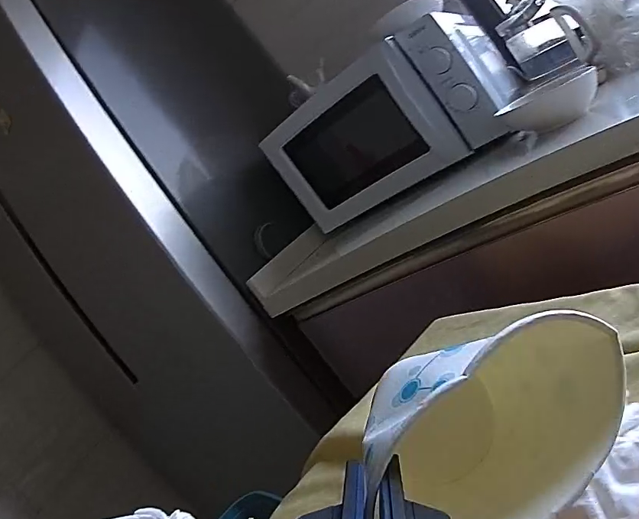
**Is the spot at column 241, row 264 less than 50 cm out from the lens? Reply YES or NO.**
NO

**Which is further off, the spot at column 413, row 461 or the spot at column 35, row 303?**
It would be the spot at column 35, row 303.

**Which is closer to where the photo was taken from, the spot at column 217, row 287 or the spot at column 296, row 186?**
The spot at column 217, row 287 is closest.

